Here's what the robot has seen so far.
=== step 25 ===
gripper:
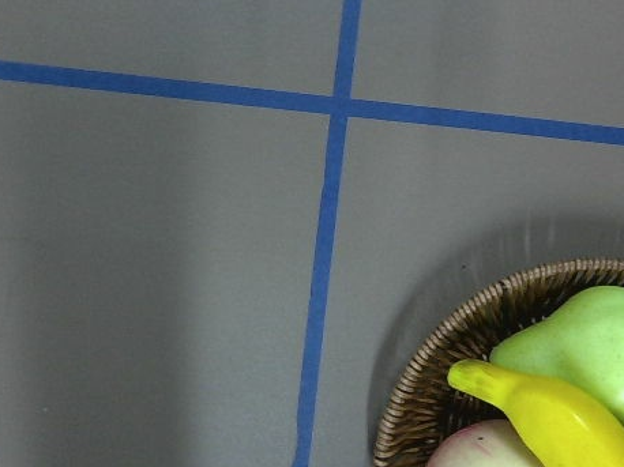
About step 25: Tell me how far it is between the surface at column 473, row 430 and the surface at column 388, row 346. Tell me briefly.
Approximately 0.067 meters.

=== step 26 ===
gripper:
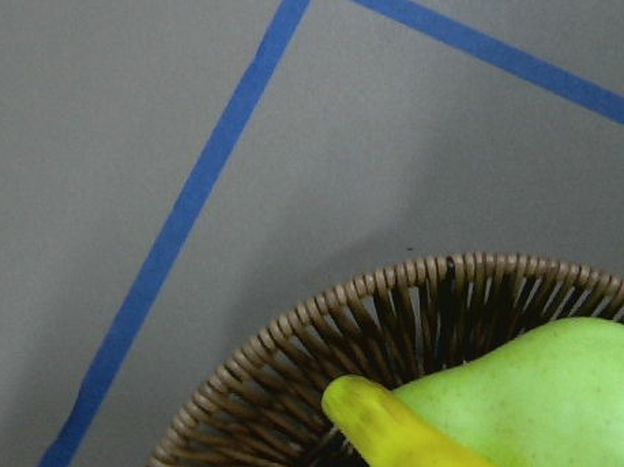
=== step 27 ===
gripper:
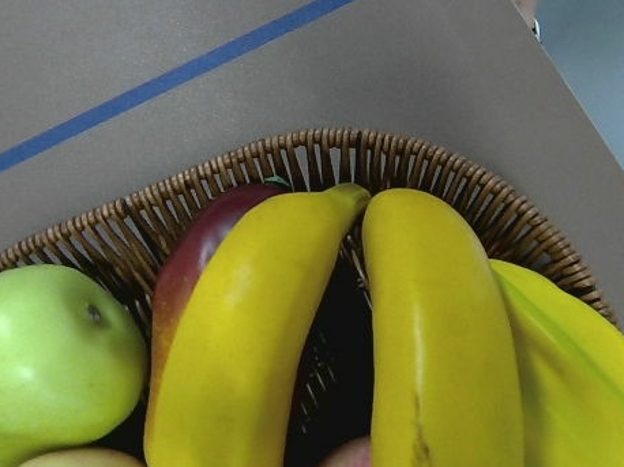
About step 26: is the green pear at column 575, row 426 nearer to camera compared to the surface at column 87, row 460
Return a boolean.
True

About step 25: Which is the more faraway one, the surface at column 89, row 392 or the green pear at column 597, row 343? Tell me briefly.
The surface at column 89, row 392 is more distant.

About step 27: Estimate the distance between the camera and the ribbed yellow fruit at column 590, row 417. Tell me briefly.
Its depth is about 0.190 meters.

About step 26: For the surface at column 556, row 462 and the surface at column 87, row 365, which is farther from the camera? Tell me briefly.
Probably the surface at column 87, row 365.

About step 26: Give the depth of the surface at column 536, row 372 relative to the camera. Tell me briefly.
I'd say 0.166 meters.

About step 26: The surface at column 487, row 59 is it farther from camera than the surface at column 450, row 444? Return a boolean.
True

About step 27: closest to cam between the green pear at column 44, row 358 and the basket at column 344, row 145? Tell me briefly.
That would be the green pear.

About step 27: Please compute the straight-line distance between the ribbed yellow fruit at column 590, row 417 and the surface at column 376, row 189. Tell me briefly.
Roughly 0.128 meters.

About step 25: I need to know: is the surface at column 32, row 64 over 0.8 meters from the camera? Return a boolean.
False

